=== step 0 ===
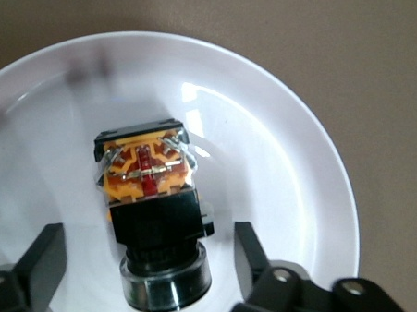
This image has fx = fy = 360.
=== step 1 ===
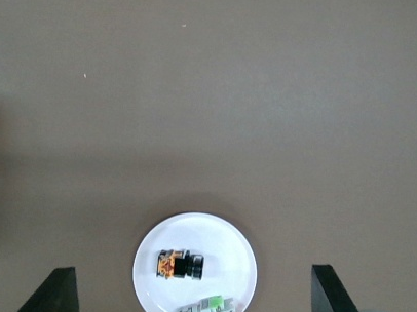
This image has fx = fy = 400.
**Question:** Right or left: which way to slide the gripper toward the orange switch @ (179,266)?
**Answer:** left

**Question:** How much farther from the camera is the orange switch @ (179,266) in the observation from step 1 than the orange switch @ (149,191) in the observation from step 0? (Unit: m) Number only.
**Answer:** 0.446

